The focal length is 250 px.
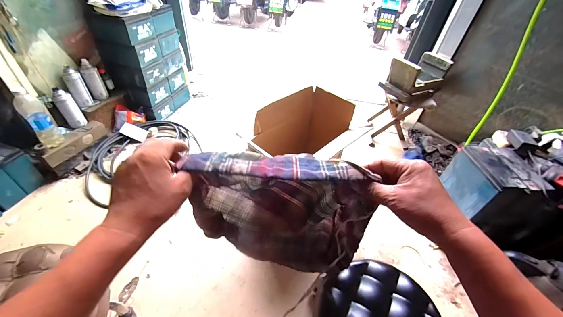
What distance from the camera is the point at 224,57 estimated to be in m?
2.33

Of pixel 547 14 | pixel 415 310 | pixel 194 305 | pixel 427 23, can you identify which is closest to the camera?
pixel 415 310

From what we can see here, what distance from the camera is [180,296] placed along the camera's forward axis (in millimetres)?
715

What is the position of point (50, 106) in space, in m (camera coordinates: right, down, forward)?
(-0.897, -0.201, 0.955)

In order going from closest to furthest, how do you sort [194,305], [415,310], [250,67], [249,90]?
1. [415,310]
2. [194,305]
3. [249,90]
4. [250,67]

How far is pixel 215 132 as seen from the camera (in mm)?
1303

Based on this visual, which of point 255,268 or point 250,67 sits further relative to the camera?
point 250,67

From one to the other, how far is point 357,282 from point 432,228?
0.36 meters

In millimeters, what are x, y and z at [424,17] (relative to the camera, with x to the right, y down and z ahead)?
(752, -741, 1297)

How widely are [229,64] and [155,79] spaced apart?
3.596ft

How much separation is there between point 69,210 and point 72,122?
38.2cm

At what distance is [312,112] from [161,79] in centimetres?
83.2

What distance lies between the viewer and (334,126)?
2.830 ft

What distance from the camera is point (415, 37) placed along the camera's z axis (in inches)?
53.55

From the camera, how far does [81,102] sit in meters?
1.03

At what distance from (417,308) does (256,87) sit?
150.9 cm

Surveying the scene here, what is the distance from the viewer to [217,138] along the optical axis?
1.26 meters

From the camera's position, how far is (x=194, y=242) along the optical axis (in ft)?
2.73

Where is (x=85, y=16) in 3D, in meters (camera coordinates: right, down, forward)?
(-0.817, -0.592, 1.027)

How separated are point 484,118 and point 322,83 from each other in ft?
3.75

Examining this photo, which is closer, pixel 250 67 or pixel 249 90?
pixel 249 90

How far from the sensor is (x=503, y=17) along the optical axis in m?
0.94
